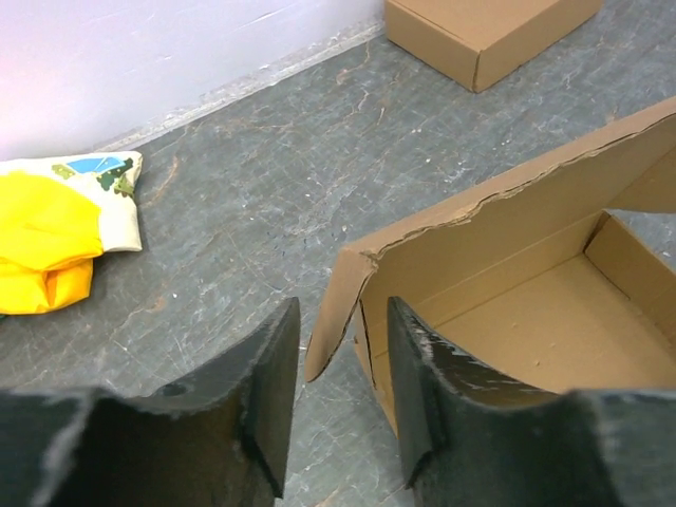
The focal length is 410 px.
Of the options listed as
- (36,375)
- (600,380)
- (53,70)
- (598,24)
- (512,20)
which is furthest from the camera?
(598,24)

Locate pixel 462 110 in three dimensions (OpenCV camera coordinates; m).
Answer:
(0.154, -0.186, 0.537)

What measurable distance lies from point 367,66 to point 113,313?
475mm

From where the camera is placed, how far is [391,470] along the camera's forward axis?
33.9 cm

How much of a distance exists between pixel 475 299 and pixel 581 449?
1.172ft

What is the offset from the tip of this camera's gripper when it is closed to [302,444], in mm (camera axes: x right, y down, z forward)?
(-34, 148, 210)

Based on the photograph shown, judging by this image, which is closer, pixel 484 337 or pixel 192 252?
pixel 484 337

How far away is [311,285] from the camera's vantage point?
0.436 metres

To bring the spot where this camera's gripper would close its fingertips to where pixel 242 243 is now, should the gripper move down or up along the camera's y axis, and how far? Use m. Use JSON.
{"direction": "up", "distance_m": 0.030}

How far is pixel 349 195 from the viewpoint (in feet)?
1.609

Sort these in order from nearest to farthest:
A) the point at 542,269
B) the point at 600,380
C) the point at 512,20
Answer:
the point at 600,380 < the point at 542,269 < the point at 512,20

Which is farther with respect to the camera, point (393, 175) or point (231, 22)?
point (231, 22)

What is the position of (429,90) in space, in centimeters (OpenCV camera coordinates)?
(11.7, -22.3, 56.5)

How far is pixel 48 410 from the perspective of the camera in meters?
0.033

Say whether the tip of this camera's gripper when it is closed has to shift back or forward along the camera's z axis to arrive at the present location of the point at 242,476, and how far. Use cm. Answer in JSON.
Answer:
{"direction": "back", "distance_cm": 7.9}

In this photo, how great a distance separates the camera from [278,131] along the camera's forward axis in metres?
0.563

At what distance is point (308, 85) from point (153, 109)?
0.221 meters

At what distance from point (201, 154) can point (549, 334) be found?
0.474 m

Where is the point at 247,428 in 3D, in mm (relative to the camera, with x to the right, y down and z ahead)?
(-17, 30, 71)

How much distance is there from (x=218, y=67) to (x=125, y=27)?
12.0 cm

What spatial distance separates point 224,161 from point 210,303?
0.678 feet

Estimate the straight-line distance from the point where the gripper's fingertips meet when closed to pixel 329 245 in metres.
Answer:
0.311

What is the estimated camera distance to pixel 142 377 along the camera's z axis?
41.0 cm

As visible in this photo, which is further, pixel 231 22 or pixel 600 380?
pixel 231 22

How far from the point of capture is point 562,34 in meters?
0.576

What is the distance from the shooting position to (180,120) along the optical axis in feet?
1.945

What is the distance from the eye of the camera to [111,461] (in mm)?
37
